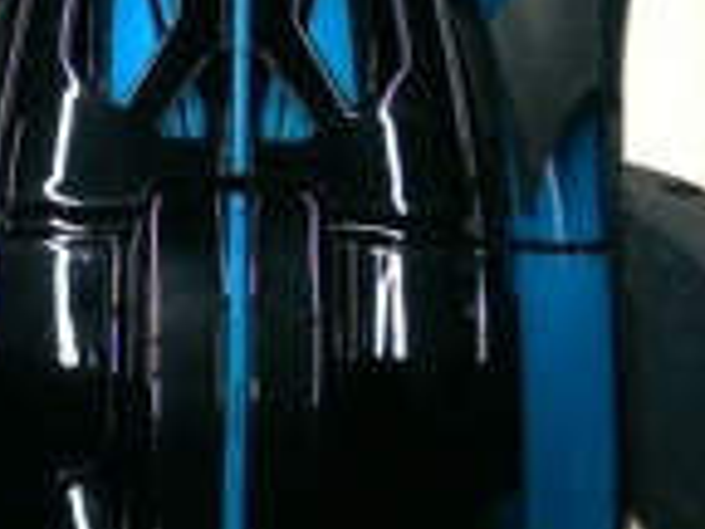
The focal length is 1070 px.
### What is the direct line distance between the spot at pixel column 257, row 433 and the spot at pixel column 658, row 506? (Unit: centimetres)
3.2

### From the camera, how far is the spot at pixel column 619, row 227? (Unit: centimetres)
9.2

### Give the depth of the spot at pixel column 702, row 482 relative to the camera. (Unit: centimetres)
8.8

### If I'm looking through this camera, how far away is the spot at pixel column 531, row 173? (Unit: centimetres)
8.9

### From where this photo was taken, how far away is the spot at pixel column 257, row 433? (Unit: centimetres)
8.2

